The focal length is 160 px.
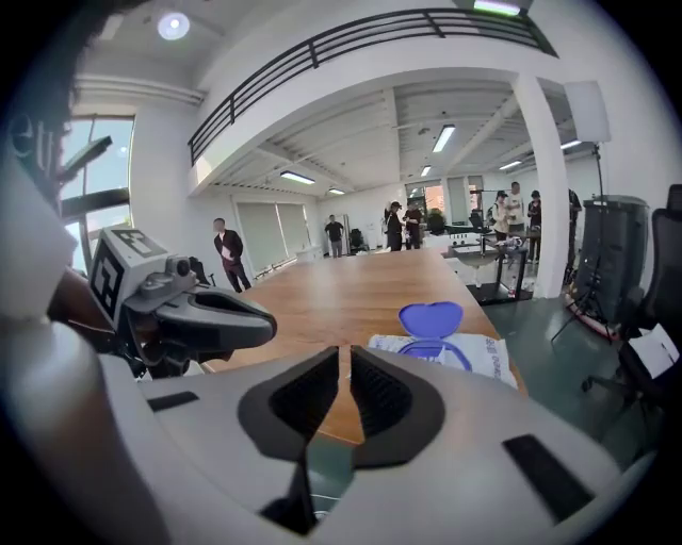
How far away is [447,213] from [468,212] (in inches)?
33.69

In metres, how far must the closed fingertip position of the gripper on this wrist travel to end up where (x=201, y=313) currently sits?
0.113

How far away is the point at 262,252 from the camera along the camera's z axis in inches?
175.73

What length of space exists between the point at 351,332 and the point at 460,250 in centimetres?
169.6

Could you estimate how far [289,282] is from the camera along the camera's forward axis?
0.805m

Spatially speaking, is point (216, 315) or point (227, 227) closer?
point (216, 315)

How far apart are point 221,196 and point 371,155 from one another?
382.4 centimetres

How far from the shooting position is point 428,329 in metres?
0.241

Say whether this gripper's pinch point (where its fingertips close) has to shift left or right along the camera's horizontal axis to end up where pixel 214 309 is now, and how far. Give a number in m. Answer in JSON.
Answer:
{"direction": "left", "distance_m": 0.108}

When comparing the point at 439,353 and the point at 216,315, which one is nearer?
the point at 216,315

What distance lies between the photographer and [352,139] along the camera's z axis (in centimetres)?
262.0

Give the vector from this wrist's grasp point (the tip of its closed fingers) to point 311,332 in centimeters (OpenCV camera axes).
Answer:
(-6.7, 10.2, 26.1)

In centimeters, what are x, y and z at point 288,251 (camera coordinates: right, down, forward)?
(-190.5, -58.1, 545.2)

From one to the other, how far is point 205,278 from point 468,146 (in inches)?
260.61

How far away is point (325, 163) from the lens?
140.77 inches

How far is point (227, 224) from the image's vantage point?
11.171ft

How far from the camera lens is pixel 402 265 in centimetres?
72.1

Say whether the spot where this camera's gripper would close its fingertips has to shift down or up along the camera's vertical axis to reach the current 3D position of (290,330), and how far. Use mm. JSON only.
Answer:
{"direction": "down", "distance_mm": 109}

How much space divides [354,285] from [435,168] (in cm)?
610.4

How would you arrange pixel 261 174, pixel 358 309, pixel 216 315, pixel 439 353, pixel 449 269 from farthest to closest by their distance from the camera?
pixel 261 174 → pixel 449 269 → pixel 358 309 → pixel 439 353 → pixel 216 315

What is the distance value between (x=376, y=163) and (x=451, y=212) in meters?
3.260

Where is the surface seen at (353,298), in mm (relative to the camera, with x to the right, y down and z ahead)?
(34, 96, 498)

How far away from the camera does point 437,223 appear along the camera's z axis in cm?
515.4

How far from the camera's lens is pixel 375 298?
47.0cm

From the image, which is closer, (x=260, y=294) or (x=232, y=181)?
(x=260, y=294)

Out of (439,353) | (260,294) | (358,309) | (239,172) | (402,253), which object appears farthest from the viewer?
(239,172)

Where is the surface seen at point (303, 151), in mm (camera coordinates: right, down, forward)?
(-787, -2337, 2754)
